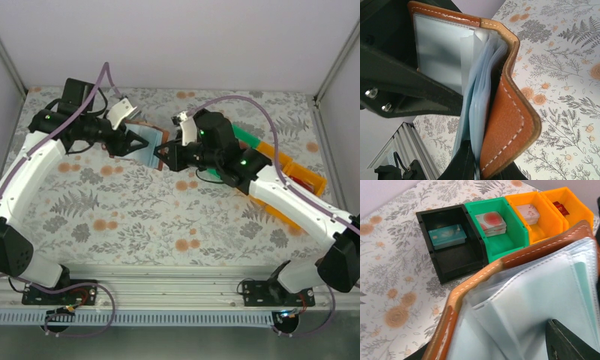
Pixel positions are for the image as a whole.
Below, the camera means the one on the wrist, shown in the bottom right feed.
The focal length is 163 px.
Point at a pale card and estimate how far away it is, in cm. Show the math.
Pixel: (529, 213)
Edges: (523, 205), (536, 222)
Size in pixels = √((536 - 523)² + (222 - 205)²) = 21 px
Physical size ≈ 7.1 cm
Depth = focal length · physical size / size in pixels = 163 · 7.1 / 21 = 55.1 cm
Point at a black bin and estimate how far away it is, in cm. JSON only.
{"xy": [456, 260], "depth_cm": 42.8}
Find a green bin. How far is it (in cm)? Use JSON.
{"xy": [509, 241], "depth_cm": 48.9}
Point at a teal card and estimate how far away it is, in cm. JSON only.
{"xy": [447, 235], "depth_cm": 43.9}
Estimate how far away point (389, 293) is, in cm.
36.0
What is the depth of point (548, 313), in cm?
8.7
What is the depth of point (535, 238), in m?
0.52
